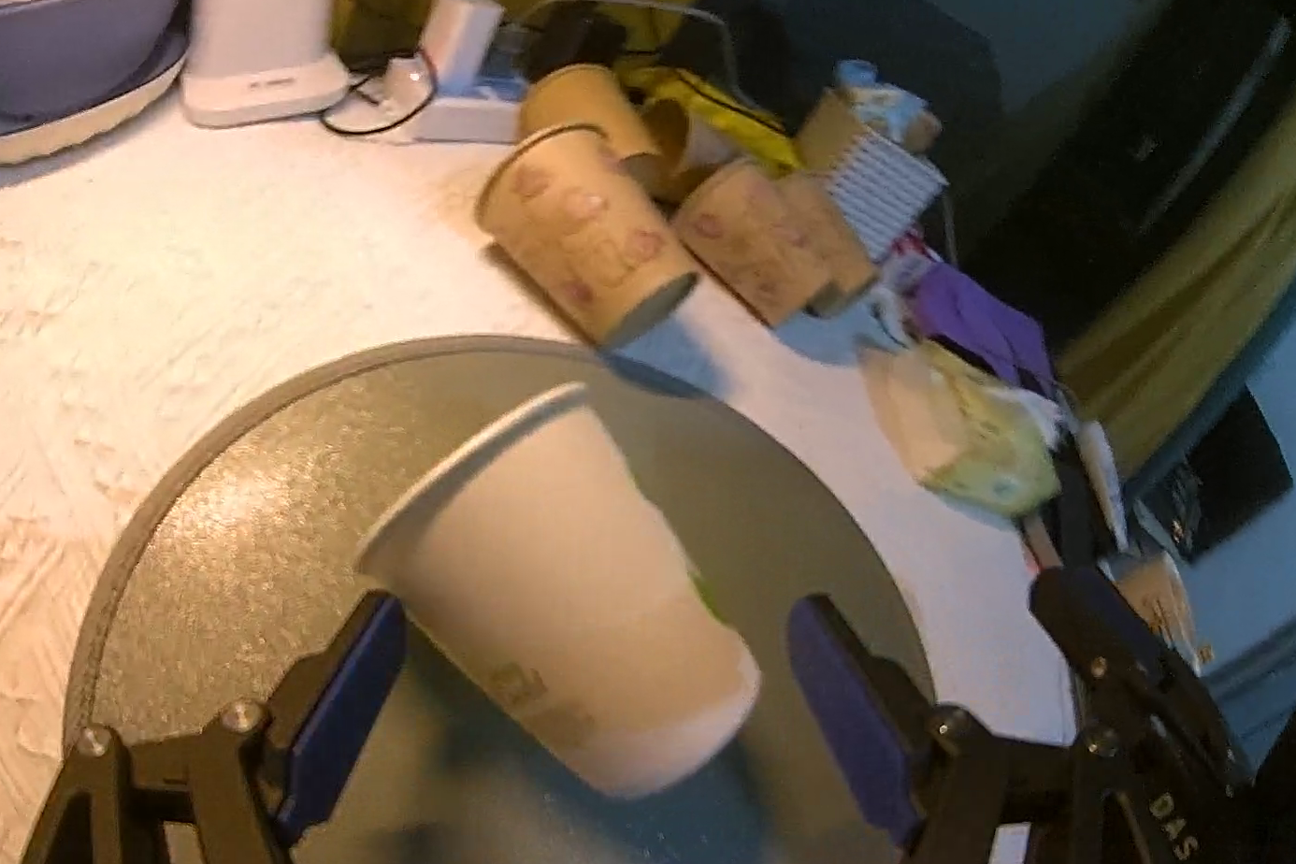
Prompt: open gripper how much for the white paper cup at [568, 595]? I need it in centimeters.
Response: That'd be about 5.5 cm.

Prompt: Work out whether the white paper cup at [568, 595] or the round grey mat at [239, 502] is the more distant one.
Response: The round grey mat is the farther one.

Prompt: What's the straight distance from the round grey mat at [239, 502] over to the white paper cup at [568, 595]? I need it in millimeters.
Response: 105 mm

